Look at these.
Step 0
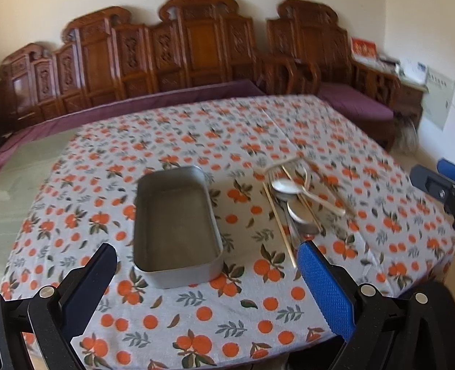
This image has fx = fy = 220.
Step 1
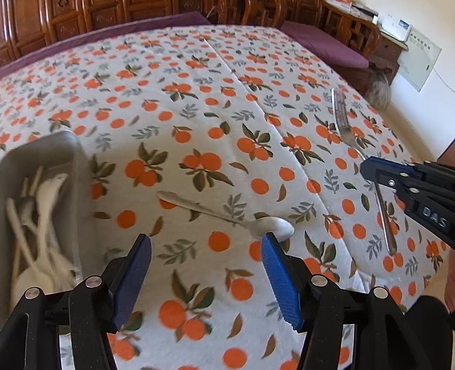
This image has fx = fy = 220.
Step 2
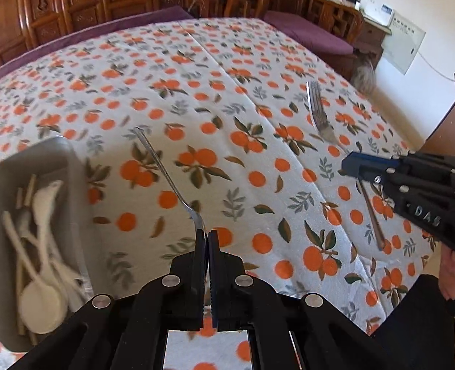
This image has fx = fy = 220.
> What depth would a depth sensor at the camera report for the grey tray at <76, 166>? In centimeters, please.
18.8cm
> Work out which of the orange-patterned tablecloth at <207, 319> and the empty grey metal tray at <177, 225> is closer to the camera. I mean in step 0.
the orange-patterned tablecloth
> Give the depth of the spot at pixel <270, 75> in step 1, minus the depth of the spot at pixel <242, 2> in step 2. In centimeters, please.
-31.8cm
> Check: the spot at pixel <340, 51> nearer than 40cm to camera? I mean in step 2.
no
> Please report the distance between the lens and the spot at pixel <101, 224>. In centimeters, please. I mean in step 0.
37.3cm
